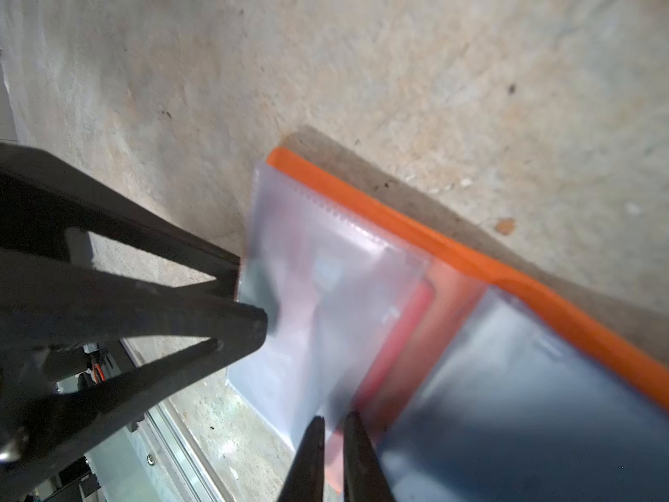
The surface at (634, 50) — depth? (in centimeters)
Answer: 4.8cm
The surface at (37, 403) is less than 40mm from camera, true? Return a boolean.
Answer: False
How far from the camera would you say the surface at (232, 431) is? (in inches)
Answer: 6.1in
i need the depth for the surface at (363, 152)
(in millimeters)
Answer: 78mm
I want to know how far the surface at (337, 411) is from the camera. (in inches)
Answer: 3.6in
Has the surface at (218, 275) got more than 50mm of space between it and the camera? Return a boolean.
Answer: True
